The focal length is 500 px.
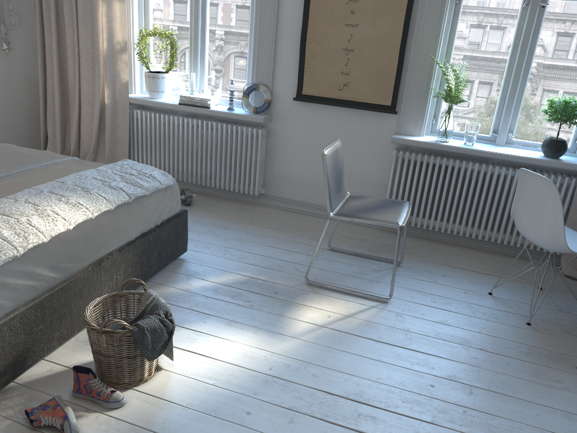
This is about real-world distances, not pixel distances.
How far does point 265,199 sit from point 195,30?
146cm

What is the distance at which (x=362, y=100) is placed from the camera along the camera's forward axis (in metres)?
3.63

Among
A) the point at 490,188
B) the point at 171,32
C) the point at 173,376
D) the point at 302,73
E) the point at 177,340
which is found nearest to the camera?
the point at 173,376

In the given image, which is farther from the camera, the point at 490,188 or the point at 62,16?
the point at 62,16

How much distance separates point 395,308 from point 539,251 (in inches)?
53.8

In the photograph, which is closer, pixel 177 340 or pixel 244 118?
pixel 177 340

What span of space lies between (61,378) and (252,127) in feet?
7.89

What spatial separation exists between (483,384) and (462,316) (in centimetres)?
59

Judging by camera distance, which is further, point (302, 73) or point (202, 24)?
point (202, 24)

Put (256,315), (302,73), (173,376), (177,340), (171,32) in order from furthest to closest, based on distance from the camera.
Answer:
(171,32) → (302,73) → (256,315) → (177,340) → (173,376)

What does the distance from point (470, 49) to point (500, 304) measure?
68.9 inches

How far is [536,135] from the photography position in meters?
3.49

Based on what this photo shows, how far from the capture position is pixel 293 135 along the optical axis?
393cm

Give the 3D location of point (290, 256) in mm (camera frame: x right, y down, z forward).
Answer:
(13, 202, 3303)

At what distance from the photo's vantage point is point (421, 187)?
3600 mm

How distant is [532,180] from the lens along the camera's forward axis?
2.62 m

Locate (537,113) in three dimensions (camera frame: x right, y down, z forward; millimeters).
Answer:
(1715, -772, 3444)

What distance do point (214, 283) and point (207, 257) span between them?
0.33 meters

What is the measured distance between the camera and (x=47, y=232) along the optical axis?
2.01 metres

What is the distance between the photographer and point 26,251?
6.32ft

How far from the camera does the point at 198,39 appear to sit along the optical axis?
158 inches

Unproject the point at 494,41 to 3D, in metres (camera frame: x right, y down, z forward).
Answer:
(1.39, -1.25, 3.38)

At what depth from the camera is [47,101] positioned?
423 cm
